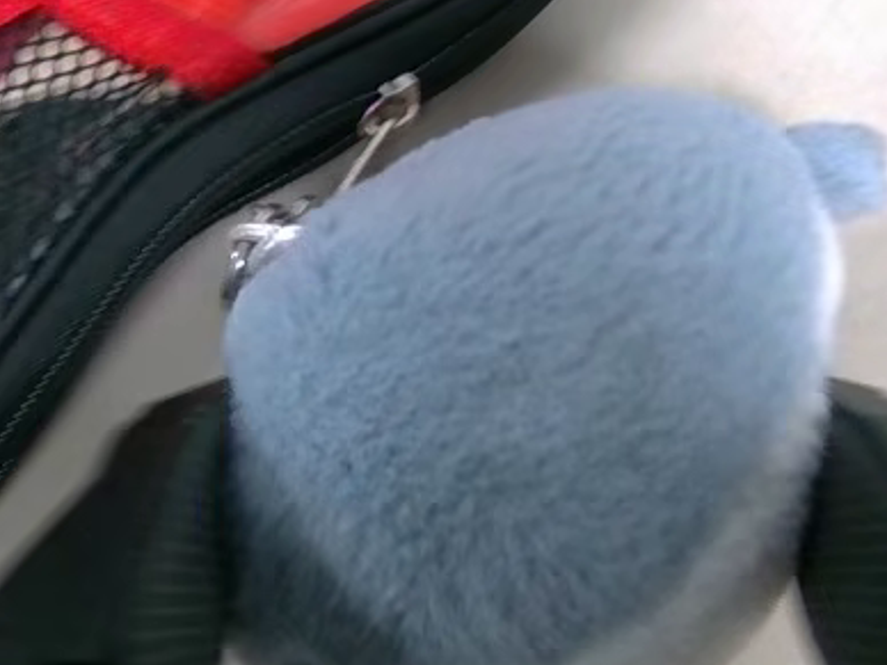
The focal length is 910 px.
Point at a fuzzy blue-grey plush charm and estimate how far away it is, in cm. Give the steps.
Location: (536, 437)
Endpoints: (231, 456), (821, 442)
Apparent size = sqrt((821 - 231)**2 + (456 - 442)**2) = 590 px
Actual size ~ 5.3 cm
Distance = focal length * actual size / apparent size = 910 * 5.3 / 590 = 8.2 cm
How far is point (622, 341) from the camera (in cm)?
7.6
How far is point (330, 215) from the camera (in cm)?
8.9
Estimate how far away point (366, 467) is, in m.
0.077
